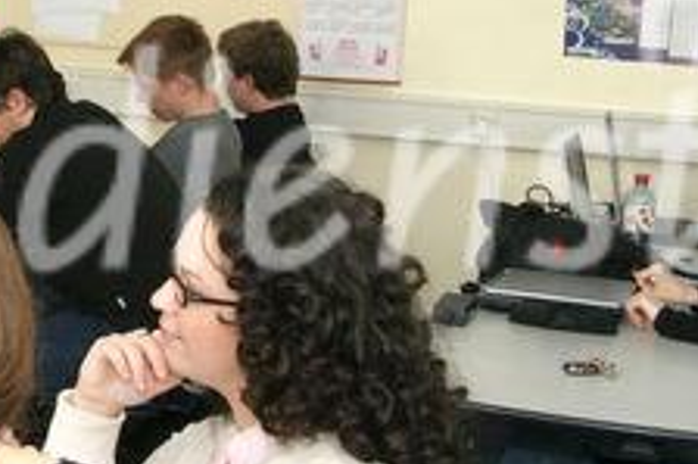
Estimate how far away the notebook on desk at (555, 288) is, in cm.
320.5
